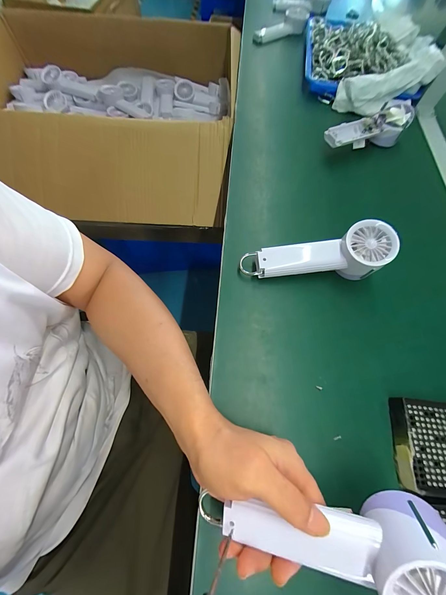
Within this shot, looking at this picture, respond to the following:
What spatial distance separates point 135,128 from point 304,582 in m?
0.719

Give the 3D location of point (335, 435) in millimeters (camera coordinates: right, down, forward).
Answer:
(125, 154, 271)

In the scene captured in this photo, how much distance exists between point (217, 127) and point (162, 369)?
0.472m

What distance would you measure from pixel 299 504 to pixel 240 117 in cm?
67.0

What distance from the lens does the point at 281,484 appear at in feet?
0.582

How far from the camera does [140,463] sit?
0.369 metres

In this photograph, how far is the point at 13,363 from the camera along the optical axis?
8.81 inches

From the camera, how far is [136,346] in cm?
28.2

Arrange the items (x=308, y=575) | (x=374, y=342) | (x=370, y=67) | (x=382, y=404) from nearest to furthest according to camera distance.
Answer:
(x=308, y=575), (x=382, y=404), (x=374, y=342), (x=370, y=67)

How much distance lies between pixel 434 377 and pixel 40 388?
1.543 ft

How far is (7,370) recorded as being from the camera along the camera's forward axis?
0.217 metres

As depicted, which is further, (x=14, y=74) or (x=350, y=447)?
(x=14, y=74)

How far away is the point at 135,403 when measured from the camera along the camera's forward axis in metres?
0.387

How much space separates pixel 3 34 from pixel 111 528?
50.36 inches

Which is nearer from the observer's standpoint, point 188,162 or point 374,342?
point 374,342

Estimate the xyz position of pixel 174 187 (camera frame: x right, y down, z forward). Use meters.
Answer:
(-0.123, -0.280, 0.618)

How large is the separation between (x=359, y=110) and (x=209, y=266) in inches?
31.62

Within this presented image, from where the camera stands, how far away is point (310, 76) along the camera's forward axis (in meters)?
0.538

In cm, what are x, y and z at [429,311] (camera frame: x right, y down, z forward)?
(29.4, 2.0, 34.7)

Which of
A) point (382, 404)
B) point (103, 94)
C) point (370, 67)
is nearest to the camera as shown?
point (382, 404)

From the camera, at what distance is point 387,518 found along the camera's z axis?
0.184 metres

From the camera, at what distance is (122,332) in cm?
28.8

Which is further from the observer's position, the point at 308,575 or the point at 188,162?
the point at 188,162
